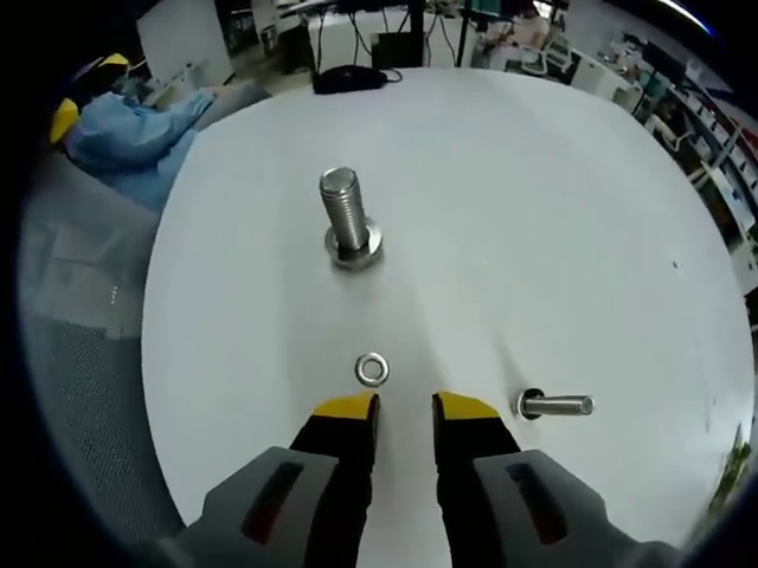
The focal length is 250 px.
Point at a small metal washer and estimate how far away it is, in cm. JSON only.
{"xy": [372, 357], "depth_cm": 13.9}
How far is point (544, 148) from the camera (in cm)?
22.6
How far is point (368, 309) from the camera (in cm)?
15.1
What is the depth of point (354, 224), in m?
0.129
